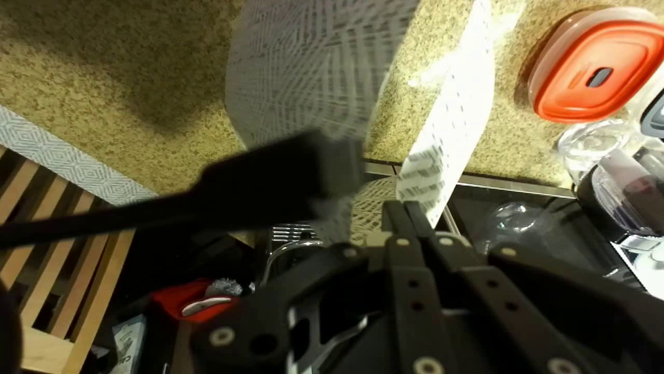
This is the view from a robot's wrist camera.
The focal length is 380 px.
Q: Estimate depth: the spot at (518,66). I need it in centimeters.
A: 59.7 centimeters
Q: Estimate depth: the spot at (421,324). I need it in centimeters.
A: 8.2 centimeters
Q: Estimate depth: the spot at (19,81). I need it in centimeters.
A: 49.4 centimeters
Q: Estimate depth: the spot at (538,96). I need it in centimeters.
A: 57.8 centimeters
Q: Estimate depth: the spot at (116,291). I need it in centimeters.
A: 94.5 centimeters
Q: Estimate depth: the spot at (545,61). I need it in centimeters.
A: 54.7 centimeters
